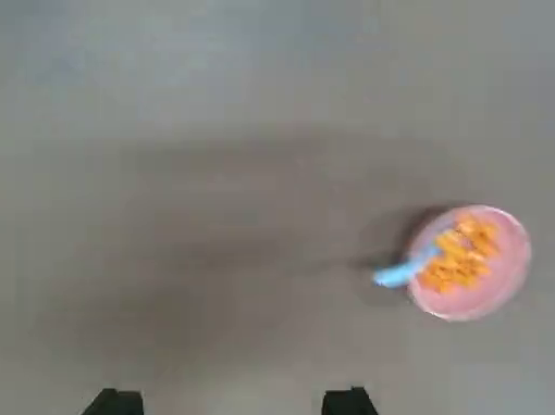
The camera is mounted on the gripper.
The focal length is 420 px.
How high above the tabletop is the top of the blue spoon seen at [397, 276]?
2.7 inches
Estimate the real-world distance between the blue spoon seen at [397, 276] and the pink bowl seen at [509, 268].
5.9 inches
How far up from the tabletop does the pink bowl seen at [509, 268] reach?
2.3 inches
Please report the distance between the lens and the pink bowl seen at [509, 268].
18.9 inches
